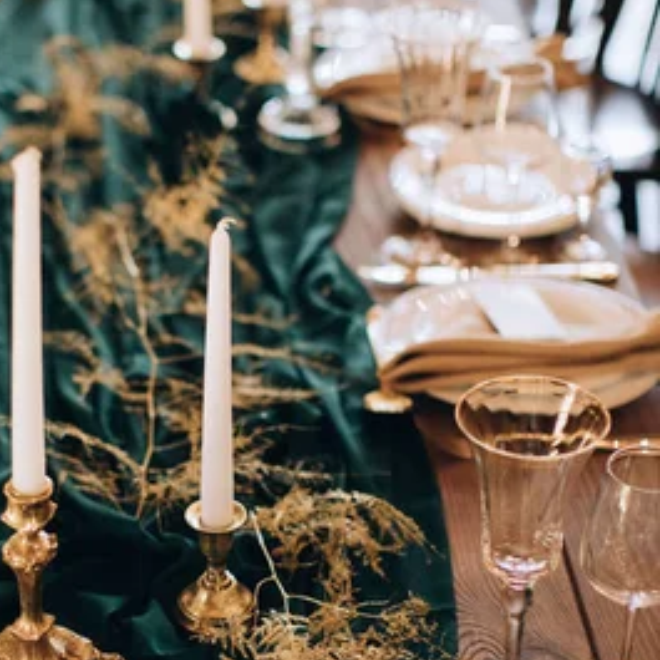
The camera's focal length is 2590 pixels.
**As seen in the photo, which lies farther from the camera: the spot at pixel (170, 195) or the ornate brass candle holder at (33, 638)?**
spot at pixel (170, 195)

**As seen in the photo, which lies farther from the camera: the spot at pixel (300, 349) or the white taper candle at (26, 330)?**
spot at pixel (300, 349)

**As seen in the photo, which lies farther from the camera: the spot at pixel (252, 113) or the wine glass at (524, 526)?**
spot at pixel (252, 113)

